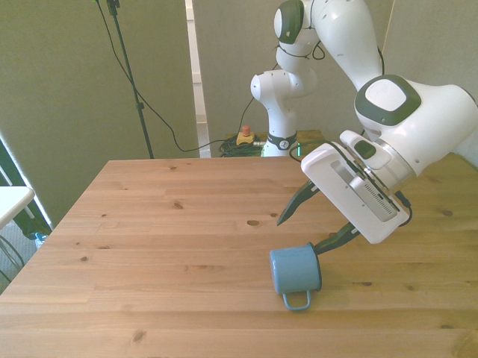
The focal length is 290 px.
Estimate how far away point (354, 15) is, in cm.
58.5
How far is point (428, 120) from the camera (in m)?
0.43
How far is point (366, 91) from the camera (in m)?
0.50
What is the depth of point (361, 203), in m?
0.49
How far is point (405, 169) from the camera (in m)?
0.45
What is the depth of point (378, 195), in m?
0.48
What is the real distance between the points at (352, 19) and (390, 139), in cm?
28.7
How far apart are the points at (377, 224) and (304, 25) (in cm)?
51.9
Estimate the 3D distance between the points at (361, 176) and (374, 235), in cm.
11.1
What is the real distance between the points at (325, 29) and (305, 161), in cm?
32.8
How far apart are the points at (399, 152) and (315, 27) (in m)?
0.44
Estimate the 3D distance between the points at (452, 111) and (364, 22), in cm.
27.7
